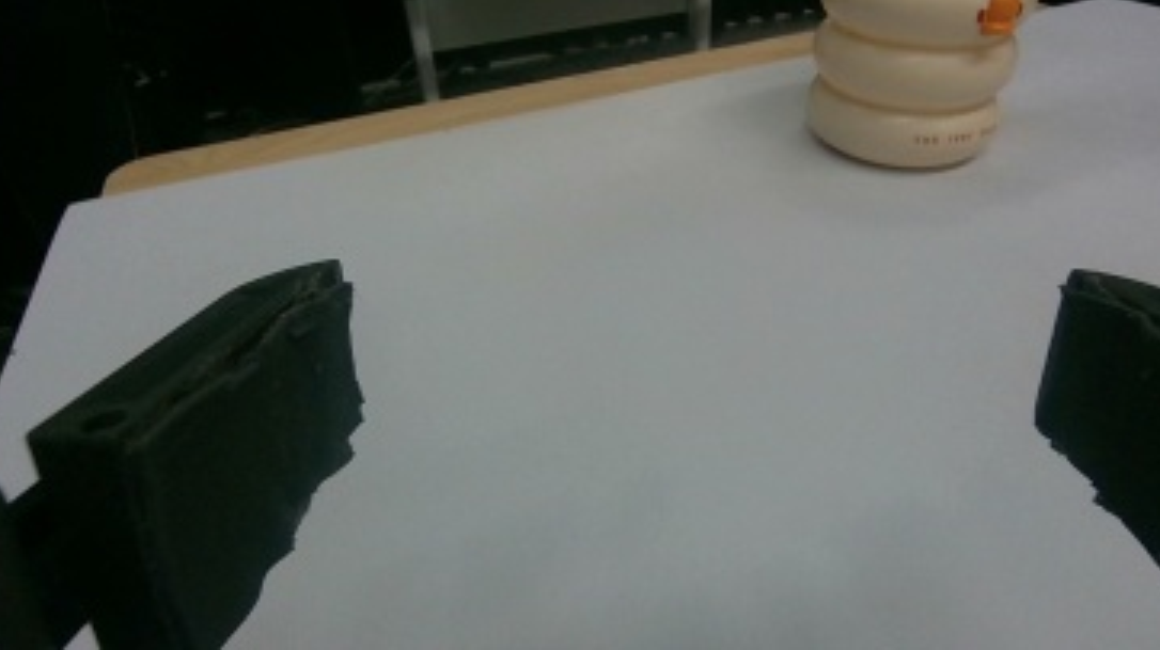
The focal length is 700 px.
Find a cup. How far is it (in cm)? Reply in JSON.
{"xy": [918, 56], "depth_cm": 33.0}
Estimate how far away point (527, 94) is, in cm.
51.5
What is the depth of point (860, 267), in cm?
29.7
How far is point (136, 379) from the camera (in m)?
0.061
